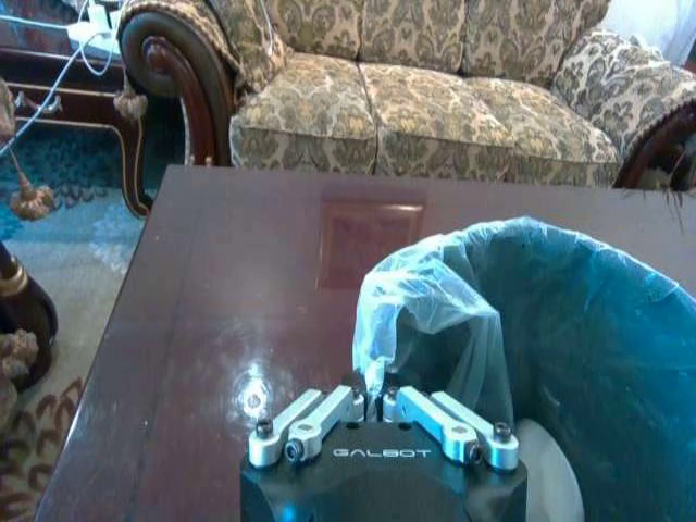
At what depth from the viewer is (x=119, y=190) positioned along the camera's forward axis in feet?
4.989

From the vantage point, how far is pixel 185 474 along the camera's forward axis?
0.420 m

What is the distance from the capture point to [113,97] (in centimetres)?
123.3

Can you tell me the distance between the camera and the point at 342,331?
23.58 inches

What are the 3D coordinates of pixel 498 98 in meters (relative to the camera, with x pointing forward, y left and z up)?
(1.629, -0.680, 0.569)

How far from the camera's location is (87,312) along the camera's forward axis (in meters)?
1.216

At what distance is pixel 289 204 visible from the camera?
82.1cm

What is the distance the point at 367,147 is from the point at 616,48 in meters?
1.319

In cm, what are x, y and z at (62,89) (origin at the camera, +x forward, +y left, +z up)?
(121.3, 99.3, 44.5)

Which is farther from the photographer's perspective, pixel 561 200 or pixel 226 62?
pixel 226 62

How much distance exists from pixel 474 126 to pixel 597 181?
58.6 cm

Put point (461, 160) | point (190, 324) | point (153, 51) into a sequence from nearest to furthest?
1. point (190, 324)
2. point (153, 51)
3. point (461, 160)

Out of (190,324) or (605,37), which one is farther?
(605,37)

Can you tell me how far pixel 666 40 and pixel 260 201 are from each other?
2.799 meters

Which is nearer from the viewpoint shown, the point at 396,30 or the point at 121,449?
the point at 121,449

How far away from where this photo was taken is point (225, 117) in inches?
48.34

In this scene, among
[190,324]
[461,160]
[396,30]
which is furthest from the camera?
[396,30]

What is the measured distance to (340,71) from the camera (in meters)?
1.543

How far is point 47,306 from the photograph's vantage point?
3.547 feet

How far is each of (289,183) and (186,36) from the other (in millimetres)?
576

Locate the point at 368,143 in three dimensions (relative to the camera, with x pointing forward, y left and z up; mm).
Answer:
(1289, -60, 327)

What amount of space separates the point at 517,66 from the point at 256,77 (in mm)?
1311

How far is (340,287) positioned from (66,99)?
3.986 ft
